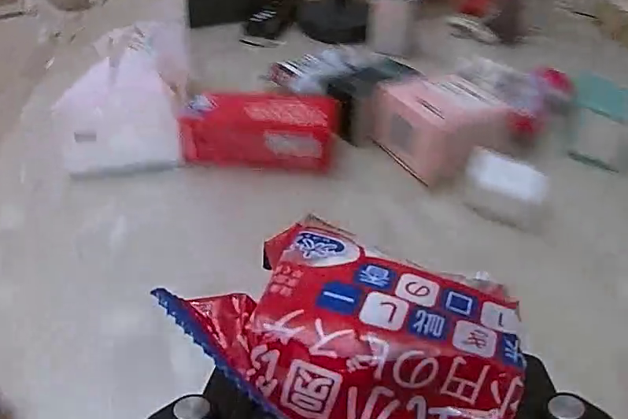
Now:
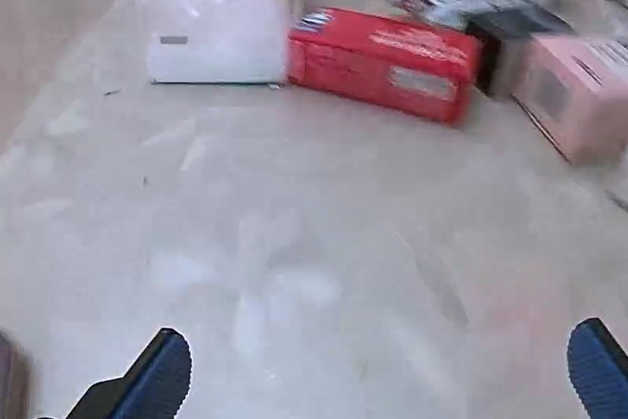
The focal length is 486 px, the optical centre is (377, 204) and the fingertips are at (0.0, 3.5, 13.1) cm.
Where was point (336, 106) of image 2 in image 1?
[226, 174]
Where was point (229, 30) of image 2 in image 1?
[129, 123]
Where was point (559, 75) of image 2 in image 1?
[405, 116]
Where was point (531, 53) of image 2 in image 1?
[380, 102]
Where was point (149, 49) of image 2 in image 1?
[65, 147]
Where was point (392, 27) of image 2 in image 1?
[263, 101]
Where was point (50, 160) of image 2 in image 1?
out of view
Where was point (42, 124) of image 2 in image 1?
out of view
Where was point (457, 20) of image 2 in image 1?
[318, 85]
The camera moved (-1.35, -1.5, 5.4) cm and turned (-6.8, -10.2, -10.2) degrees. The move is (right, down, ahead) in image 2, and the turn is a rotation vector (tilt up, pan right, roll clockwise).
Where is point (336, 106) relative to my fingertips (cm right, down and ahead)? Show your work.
In image 1: (226, 174)
Lens distortion: small
With the camera's turn undone = (226, 174) rotated by (6.8, 10.2, 10.2) degrees = (327, 99)
Disparity in x = 327 - 336 = -9 px, too small to triangulate
Estimated depth ≈ 27.9 cm
Right of the camera = (x - centre x) · depth / focal length = (336 - 377) · 27.9 / 486 = -2.4 cm
Down from the camera = (y - centre y) · depth / focal length = (106 - 204) · 27.9 / 486 = -5.6 cm
From the fingertips = (right, down, depth) - fingertips = (-2.4, -5.6, 27.9) - (0.0, 3.5, 13.1) = (-2.4, -9.1, 14.8) cm
Between the fingers? no
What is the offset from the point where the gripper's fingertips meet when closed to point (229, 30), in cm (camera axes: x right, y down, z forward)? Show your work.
In image 1: (129, 123)
Lens distortion: too large to triangulate
Estimated depth ≈ 25.8 cm
Right of the camera ≈ -8.6 cm
Down from the camera ≈ -10.0 cm
From the fingertips = (right, down, depth) - fingertips = (-8.6, -10.0, 25.8) - (0.0, 3.5, 13.1) = (-8.6, -13.5, 12.7) cm
Between the fingers? no
